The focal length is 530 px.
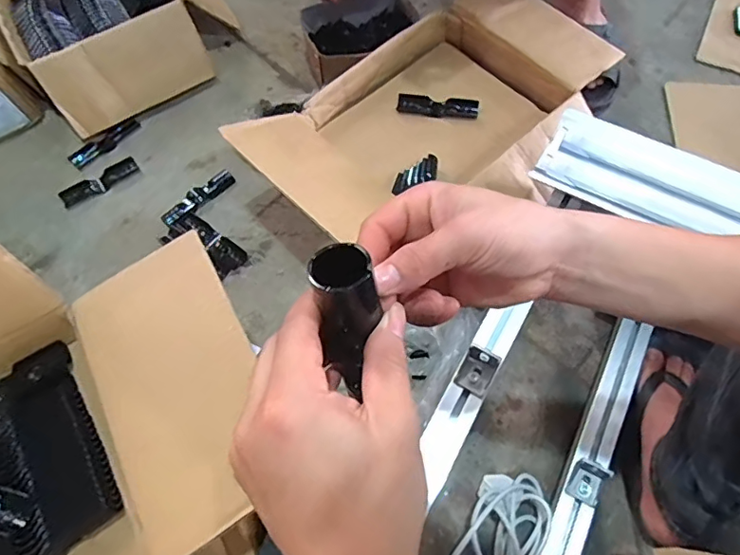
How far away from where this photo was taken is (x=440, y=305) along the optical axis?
0.296 m

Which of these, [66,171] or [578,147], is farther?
[66,171]

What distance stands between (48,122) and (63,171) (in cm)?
13.5

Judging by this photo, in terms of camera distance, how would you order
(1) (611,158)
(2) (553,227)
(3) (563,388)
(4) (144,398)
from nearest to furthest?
(2) (553,227), (4) (144,398), (1) (611,158), (3) (563,388)

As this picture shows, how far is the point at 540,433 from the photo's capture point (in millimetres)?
694

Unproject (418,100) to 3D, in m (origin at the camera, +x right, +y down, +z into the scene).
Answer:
(0.080, -0.289, 0.848)

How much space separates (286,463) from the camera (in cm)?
21.4

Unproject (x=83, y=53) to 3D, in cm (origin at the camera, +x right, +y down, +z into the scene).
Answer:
(-47.9, -37.8, 91.1)

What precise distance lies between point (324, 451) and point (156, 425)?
1.005 ft

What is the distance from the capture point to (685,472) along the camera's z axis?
0.530m

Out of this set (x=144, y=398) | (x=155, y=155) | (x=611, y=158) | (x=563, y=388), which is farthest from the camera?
(x=155, y=155)

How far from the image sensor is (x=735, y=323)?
297mm

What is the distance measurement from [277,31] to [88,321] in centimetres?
81.6

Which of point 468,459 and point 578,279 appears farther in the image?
point 468,459

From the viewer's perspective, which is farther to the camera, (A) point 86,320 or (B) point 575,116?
(B) point 575,116

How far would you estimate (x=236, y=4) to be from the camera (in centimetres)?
112.8

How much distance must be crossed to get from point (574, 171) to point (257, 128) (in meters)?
0.419

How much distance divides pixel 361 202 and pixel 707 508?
512 mm

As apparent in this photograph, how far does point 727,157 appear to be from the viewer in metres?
0.864

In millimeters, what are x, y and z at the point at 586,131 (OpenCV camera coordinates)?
(268, -180, 630)

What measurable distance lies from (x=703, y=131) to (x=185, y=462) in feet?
3.028

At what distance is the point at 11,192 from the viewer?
938 millimetres

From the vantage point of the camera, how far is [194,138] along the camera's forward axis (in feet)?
3.152
